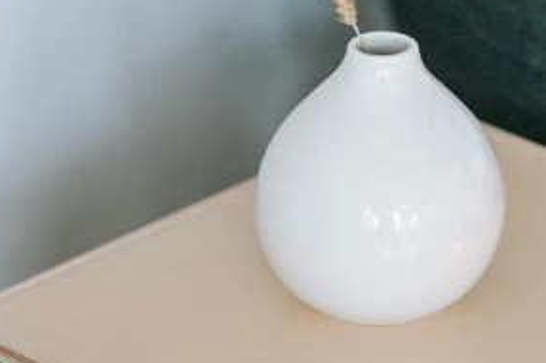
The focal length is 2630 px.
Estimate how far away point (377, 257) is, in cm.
104.9
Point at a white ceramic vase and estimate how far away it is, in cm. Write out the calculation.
Pixel: (379, 189)
Opposite edges: (375, 322), (387, 33)
Span in the image = sqrt((387 - 375)^2 + (322 - 33)^2) = 289 px
Physical span ≈ 11.5 cm
Distance from the camera = focal length * physical span / span in the image = 2630 * 11.5 / 289 = 104.7 cm
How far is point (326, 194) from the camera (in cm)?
104.6
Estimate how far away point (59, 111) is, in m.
1.281
